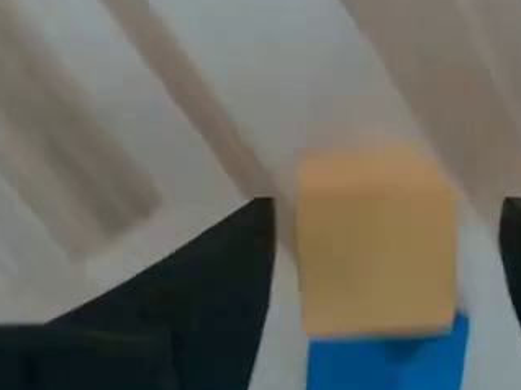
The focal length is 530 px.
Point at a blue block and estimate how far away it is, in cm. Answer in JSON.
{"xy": [385, 371], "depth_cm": 11.6}
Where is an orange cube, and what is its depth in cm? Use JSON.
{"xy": [372, 240], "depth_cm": 9.6}
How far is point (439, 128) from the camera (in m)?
0.121
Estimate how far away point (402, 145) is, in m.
0.121
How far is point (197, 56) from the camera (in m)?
0.115
